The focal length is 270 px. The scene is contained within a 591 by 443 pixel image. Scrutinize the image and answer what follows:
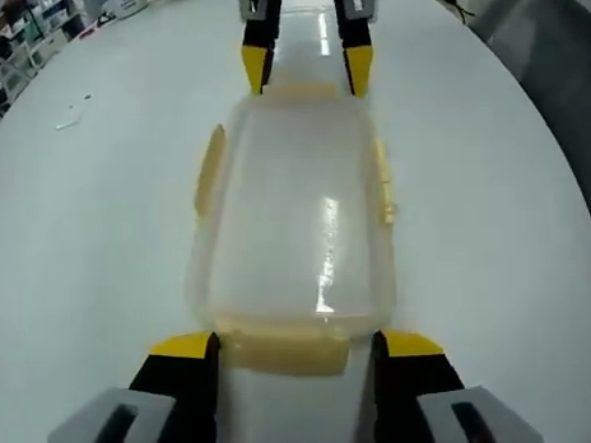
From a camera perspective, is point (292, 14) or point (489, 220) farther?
point (292, 14)

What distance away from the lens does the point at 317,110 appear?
200 millimetres

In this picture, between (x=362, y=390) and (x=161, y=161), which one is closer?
(x=362, y=390)

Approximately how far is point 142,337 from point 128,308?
22mm

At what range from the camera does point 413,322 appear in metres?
0.13

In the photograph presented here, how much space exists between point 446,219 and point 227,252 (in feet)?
0.44

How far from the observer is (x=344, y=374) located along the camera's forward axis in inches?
4.63

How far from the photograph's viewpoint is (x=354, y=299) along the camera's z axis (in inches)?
5.31

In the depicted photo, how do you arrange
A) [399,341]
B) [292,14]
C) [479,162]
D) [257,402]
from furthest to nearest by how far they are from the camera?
[292,14], [479,162], [257,402], [399,341]

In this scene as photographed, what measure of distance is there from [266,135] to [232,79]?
9.6 centimetres

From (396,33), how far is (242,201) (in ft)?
0.98

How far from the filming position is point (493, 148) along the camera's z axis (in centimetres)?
17.3

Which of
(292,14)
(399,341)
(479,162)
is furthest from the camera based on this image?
(292,14)

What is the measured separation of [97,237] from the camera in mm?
166

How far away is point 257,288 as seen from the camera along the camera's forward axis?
142mm

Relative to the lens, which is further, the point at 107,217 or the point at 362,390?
the point at 107,217

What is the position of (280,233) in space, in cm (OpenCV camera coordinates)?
(-0.8, 0.7, 15.6)

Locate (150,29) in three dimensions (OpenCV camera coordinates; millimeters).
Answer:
(-289, -366, 370)

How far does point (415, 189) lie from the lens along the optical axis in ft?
0.53

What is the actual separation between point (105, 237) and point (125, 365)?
9.4 cm

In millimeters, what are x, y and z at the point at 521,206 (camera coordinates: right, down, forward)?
(167, -8, 148)

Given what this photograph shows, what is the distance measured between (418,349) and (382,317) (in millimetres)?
43

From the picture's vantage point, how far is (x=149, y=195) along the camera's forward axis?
0.18m
